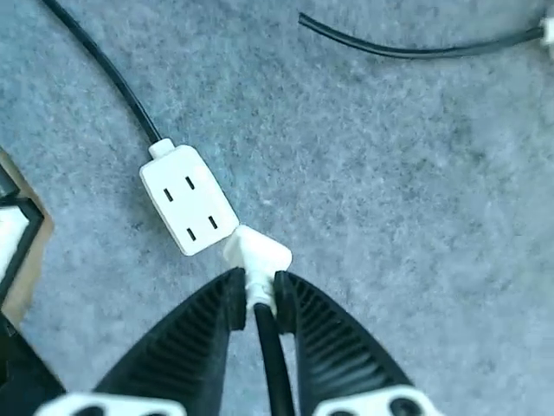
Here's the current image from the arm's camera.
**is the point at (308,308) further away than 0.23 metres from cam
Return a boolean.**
false

